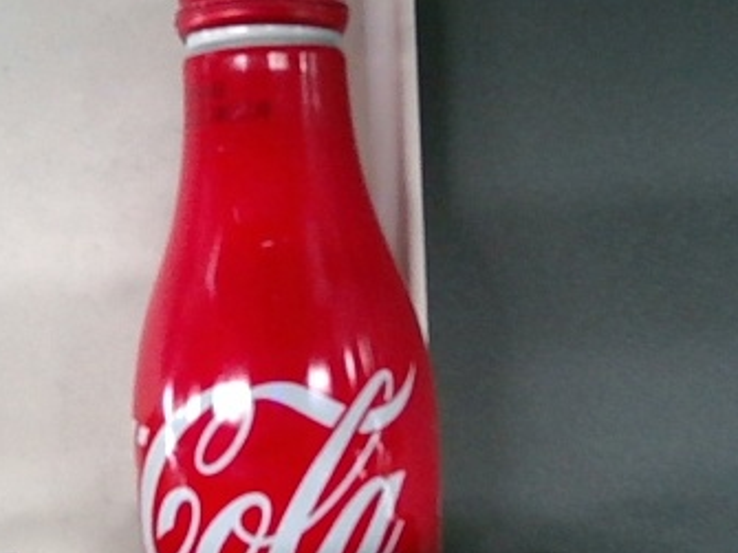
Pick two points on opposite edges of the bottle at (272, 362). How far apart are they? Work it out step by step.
True span: about 4.9 cm
Edges: (137, 369), (425, 356)
Apparent span = sqrt((425 - 137)^2 + (369 - 356)^2) = 288 px
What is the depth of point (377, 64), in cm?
16.5
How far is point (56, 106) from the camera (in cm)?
17.5
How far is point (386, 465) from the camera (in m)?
0.132
